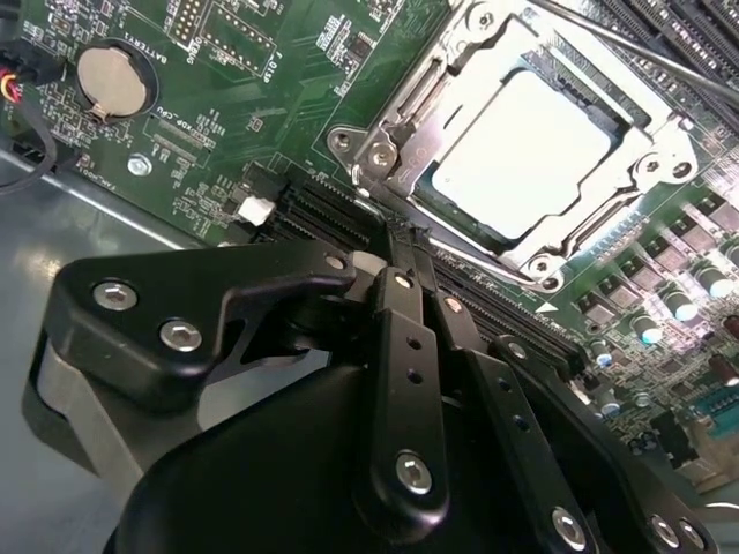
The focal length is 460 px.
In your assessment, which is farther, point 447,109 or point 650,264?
point 650,264

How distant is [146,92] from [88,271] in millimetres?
85

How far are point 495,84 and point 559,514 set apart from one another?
0.108 metres

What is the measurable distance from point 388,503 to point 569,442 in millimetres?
56

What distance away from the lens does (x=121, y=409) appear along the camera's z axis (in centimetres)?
6.7

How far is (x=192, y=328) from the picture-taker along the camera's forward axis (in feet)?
0.238

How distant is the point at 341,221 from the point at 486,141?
54 millimetres

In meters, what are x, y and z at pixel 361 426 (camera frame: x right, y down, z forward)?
(-0.001, 0.024, 0.072)

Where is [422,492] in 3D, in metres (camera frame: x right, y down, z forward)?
(0.007, 0.029, 0.061)

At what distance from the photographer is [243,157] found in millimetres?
151

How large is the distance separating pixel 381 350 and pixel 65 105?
5.24 inches

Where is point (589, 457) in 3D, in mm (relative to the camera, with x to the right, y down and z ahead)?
(45, 37, 92)

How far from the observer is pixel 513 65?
125mm

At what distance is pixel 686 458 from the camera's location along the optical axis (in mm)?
194

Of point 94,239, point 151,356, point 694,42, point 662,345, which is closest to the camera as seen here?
point 151,356

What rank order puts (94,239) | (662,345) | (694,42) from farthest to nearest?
(662,345)
(94,239)
(694,42)

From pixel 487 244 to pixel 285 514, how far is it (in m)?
0.123

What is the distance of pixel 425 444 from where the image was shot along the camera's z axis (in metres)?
0.068

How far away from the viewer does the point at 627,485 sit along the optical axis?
3.28 inches

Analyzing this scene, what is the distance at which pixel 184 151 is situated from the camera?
15.1 cm

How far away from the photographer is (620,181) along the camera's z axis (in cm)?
14.7

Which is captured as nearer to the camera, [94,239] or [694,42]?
[694,42]
